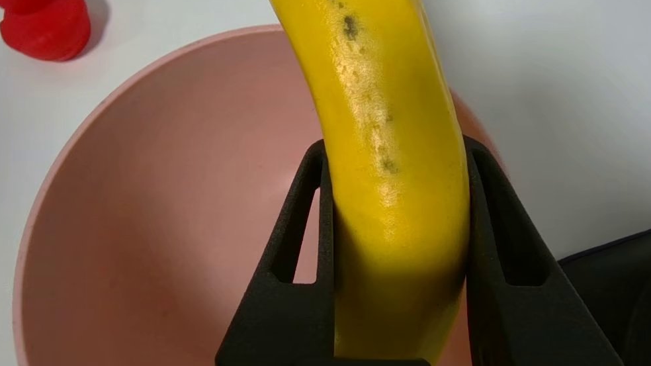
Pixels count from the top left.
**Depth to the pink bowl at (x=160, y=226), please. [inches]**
Somewhere near 6.9 inches.

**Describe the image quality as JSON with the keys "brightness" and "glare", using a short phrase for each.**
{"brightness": "adequately lit, with softer shadow inside the bowl", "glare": "shiny highlights on the yellow surface"}

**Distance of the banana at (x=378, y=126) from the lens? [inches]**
Close to 3.3 inches.

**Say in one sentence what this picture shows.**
A black gripper holds a yellow banana over a pink bowl on a white surface.

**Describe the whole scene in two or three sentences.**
A glossy yellow banana with a few dark marks is between the black fingers of a gripper, above a pink bowl. The bowl rests on a white surface. A shiny red object is partly visible in the top left corner, and something black is at the right edge.

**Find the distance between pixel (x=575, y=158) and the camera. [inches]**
Its depth is about 8.0 inches.

